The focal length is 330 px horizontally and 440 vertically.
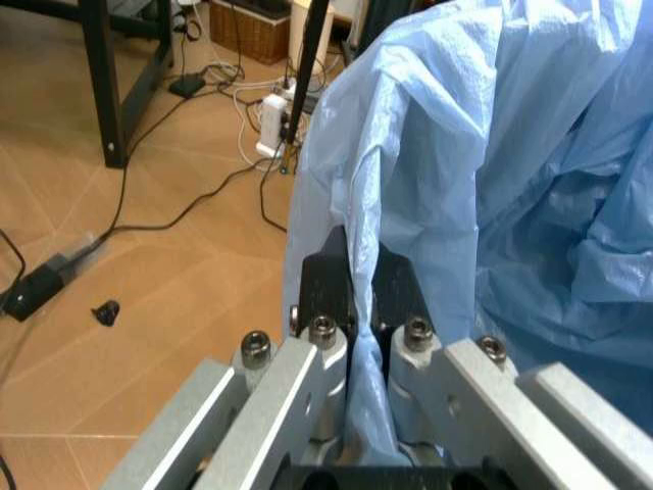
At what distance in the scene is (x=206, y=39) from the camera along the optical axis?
1.862 meters

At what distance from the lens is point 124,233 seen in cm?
87.1

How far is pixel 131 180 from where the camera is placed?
3.295ft

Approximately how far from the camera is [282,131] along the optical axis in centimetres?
121.6

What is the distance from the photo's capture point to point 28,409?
0.580 meters

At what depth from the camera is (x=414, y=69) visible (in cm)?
10.2

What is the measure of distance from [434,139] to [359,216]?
47 mm

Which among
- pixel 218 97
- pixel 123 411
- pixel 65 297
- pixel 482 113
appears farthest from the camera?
pixel 218 97

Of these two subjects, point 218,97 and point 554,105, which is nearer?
point 554,105

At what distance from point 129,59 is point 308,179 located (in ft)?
5.714

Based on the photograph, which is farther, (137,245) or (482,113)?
(137,245)

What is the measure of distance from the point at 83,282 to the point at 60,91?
802mm

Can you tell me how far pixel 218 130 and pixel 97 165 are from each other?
1.424 ft

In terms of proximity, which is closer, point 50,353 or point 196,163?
point 50,353

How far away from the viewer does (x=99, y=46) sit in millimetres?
856

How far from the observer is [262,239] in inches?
38.26

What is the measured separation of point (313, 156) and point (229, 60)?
1.833 meters

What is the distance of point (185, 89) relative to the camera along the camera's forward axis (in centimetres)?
141.0

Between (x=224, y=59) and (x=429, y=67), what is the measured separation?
186.9 centimetres

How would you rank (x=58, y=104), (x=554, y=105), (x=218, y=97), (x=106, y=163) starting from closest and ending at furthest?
(x=554, y=105), (x=106, y=163), (x=58, y=104), (x=218, y=97)

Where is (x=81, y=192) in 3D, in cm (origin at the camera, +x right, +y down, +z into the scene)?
(-68.9, -11.8, 92.6)

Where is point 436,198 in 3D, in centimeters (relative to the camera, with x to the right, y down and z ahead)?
(4.5, -1.5, 13.2)

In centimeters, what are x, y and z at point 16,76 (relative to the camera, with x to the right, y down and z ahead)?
(-114.2, -47.9, 121.8)
